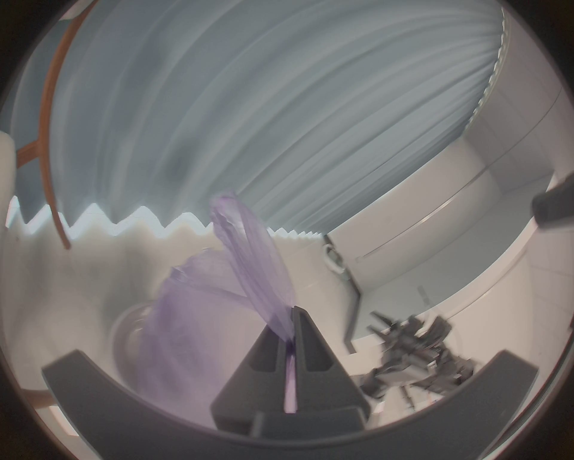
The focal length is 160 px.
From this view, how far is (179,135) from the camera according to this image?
1.182 ft

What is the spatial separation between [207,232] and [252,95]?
0.663 m

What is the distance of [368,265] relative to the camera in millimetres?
1996

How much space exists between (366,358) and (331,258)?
1.219 m

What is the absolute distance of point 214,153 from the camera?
1.280 ft

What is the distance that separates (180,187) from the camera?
1.452ft

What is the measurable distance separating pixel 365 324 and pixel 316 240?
1.137 metres

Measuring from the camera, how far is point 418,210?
65.60 inches

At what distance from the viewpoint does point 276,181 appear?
73.0cm

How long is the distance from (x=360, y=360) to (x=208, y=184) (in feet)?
5.963

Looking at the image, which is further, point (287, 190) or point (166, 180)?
point (287, 190)

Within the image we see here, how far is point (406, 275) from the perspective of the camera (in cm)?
170.9

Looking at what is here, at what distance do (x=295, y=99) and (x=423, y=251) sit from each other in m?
2.283

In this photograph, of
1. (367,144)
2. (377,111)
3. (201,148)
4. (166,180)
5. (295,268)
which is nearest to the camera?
(201,148)

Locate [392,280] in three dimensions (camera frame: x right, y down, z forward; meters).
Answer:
(1.466, 0.687, 1.837)

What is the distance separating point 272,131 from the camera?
0.494 metres

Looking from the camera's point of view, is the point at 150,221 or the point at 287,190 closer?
the point at 150,221

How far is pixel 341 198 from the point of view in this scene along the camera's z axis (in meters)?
1.262

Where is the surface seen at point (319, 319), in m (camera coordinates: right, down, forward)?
(0.241, 0.666, 1.050)

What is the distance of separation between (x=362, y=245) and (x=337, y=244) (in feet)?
1.181

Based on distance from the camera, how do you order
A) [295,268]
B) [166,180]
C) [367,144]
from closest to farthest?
1. [166,180]
2. [367,144]
3. [295,268]

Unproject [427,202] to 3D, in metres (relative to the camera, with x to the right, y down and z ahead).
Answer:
(1.858, -0.374, 1.594)

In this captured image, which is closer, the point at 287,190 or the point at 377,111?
the point at 377,111
